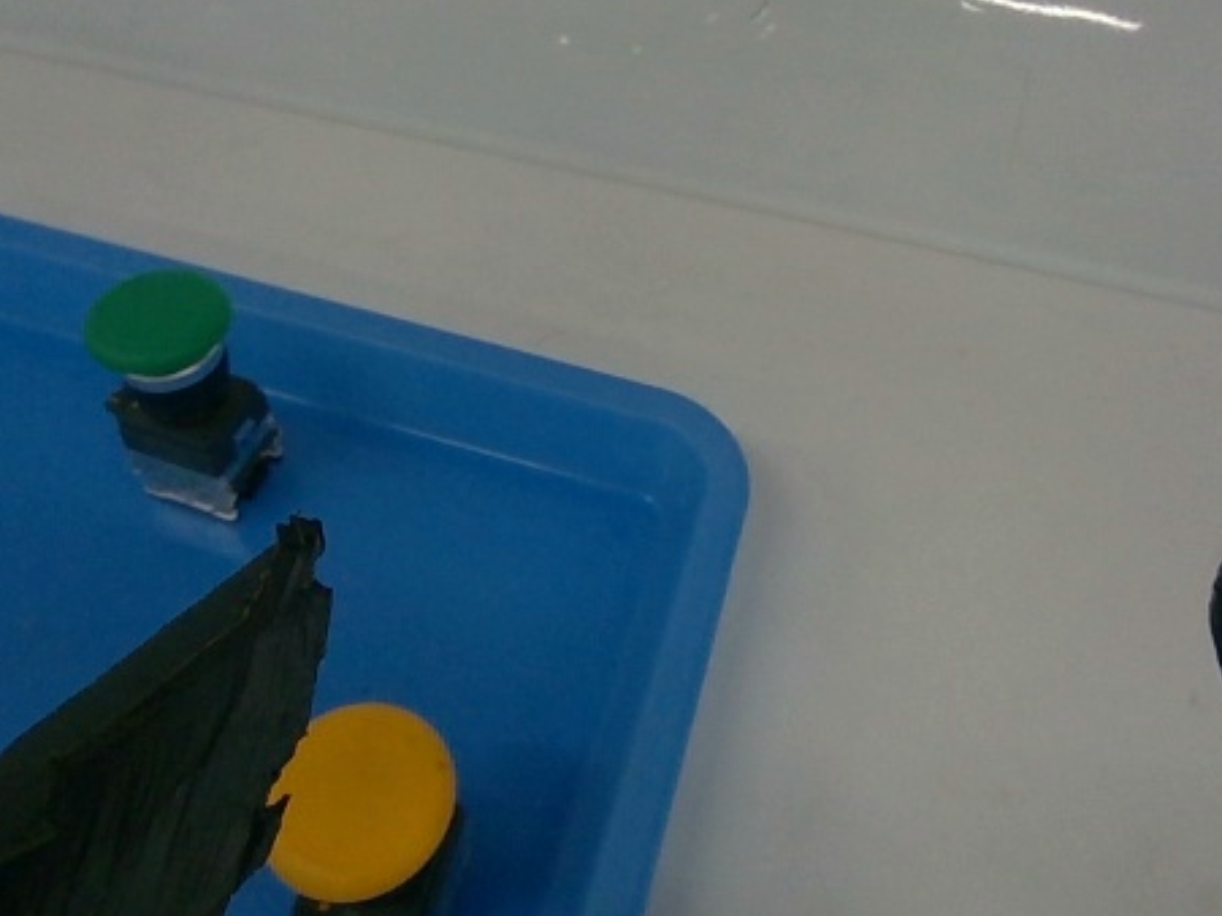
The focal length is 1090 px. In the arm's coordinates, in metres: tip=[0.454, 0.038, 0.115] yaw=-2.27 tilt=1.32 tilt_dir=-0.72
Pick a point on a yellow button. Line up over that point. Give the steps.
Yellow button: pixel (367, 781)
Going straight down, the gripper lands: below the picture
Gap right in the picture ≈ -0.059 m
Gap up in the picture ≈ 0.036 m
Picture right, in the arm's axes = (cos(yaw), sin(yaw)) = (cos(-2.27), sin(-2.27)) = (-0.644, -0.765)
Picture up, in the arm's axes = (-sin(yaw), cos(yaw)) = (0.765, -0.644)
Move = gap right * picture right + gap up * picture up = -0.059 * (-0.644, -0.765) + 0.036 * (0.765, -0.644) = (0.066, 0.022) m
Target = tip + move = (0.454, 0.038) + (0.066, 0.022) = (0.520, 0.060) m
Distance to move = sqrt(0.066^2 + 0.022^2) = 0.070 m
Lined up before the move (within 0.02 m)? 0.070 >= 0.02, so no
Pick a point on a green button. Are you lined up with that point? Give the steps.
Green button: pixel (155, 323)
Going straight down, the gripper lands: below the picture
Gap right in the picture ≈ -0.139 m
Gap up in the picture ≈ 0.153 m
Picture right, in the arm's axes = (cos(yaw), sin(yaw)) = (cos(-2.27), sin(-2.27)) = (-0.644, -0.765)
Picture up, in the arm's axes = (-sin(yaw), cos(yaw)) = (0.765, -0.644)
Move = gap right * picture right + gap up * picture up = -0.139 * (-0.644, -0.765) + 0.153 * (0.765, -0.644) = (0.207, 0.008) m
Target = tip + move = (0.454, 0.038) + (0.207, 0.008) = (0.661, 0.046) m
Distance to move = sqrt(0.207^2 + 0.008^2) = 0.207 m
Lined up (within 0.02 m)? 0.207 >= 0.02, so no
